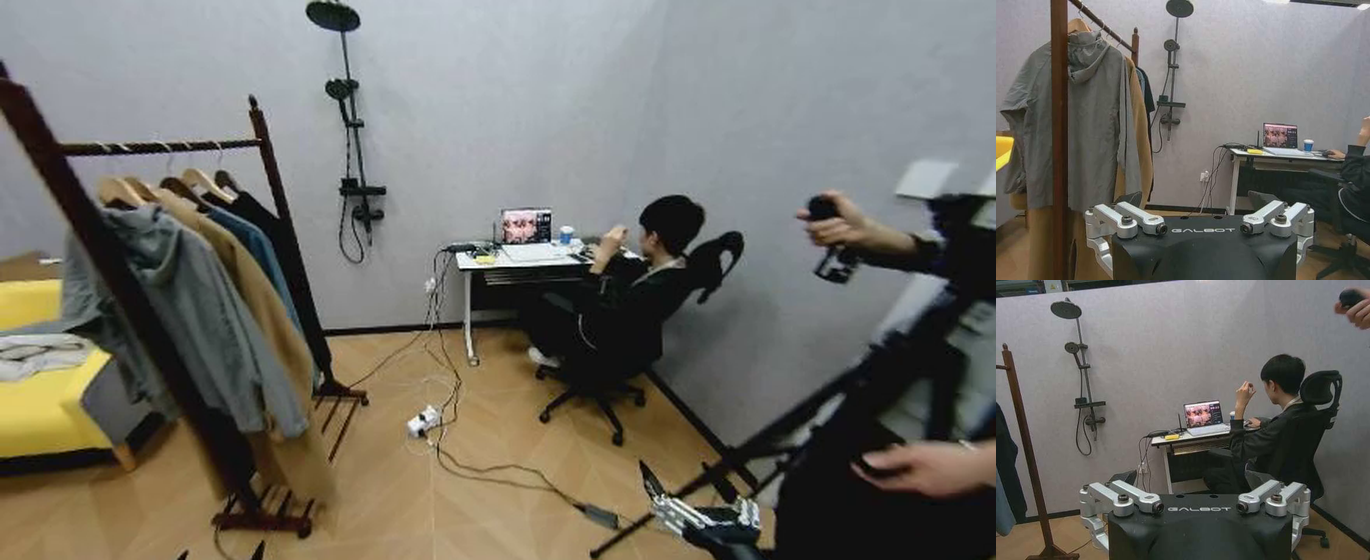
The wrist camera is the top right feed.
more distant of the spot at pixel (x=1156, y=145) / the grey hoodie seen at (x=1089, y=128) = spot at pixel (x=1156, y=145)
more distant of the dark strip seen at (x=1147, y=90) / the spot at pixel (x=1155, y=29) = spot at pixel (x=1155, y=29)
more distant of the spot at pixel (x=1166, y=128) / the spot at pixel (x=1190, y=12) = spot at pixel (x=1166, y=128)
